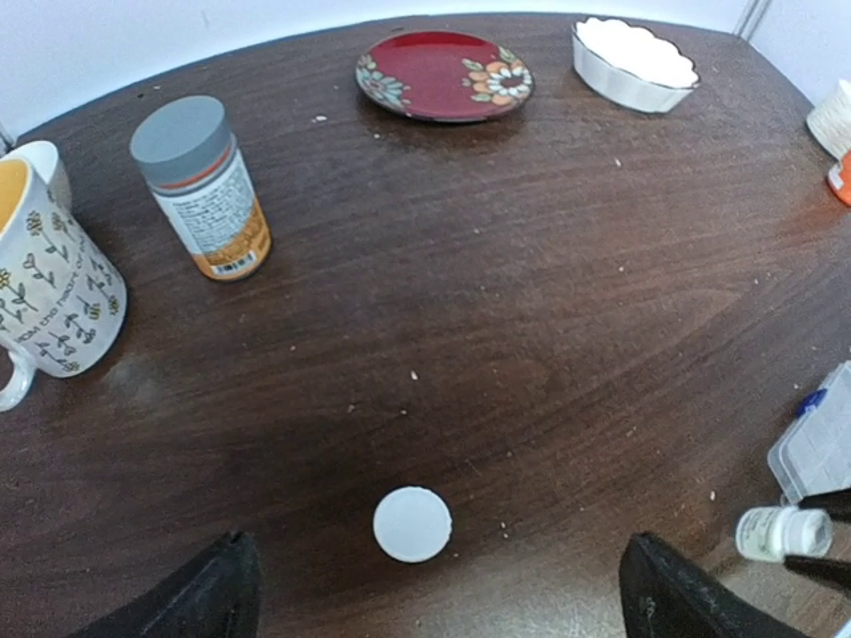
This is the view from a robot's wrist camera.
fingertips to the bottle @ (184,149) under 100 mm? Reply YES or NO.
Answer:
NO.
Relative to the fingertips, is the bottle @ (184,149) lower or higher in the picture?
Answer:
Higher.
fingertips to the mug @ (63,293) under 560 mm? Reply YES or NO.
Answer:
YES.
